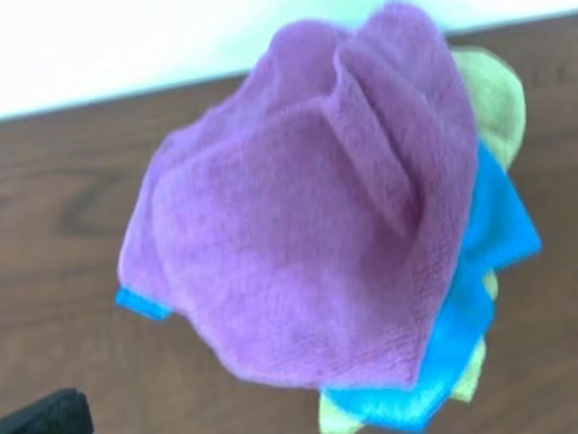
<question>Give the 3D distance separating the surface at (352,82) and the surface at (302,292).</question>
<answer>Looks like 0.104 meters.</answer>
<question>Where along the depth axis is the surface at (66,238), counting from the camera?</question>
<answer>That's 0.369 meters.</answer>
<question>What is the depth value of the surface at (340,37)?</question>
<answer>Maybe 0.279 meters.</answer>
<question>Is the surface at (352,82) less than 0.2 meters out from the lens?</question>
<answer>Nope.</answer>
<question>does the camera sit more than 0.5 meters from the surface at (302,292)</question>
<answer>Nope.</answer>
